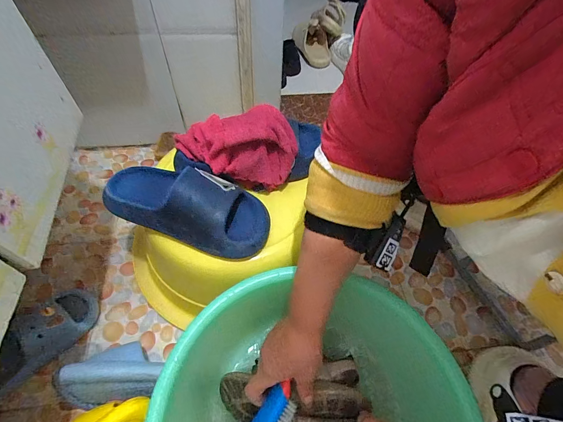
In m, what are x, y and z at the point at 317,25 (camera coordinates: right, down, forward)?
(0.126, -0.645, 1.036)

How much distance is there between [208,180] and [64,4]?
0.38 meters

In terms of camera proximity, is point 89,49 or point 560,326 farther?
point 89,49

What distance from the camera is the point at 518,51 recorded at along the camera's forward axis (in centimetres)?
15.5

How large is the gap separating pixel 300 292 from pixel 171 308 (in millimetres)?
315

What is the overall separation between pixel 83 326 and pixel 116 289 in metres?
0.08

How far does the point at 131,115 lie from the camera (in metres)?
0.79

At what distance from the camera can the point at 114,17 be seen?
526 millimetres

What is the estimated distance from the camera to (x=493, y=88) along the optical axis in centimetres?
17.3

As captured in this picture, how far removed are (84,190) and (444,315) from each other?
2.736ft

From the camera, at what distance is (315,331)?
36.5cm

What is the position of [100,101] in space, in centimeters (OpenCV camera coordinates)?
(-44.1, -26.8, 72.0)

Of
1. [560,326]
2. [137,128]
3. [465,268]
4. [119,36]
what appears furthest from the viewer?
[137,128]

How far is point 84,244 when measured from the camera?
2.091 ft

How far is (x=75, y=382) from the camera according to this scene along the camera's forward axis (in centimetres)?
42.5

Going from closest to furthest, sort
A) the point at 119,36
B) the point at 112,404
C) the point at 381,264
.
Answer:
1. the point at 381,264
2. the point at 112,404
3. the point at 119,36

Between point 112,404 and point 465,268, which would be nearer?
point 112,404

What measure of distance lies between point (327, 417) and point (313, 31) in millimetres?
1117

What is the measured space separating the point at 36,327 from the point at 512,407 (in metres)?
0.72

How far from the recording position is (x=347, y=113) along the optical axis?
0.29 metres

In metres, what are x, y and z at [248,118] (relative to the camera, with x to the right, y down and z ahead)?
(-0.052, -0.144, 0.465)

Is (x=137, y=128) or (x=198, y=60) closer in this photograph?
(x=198, y=60)

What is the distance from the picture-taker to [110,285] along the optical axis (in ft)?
1.93
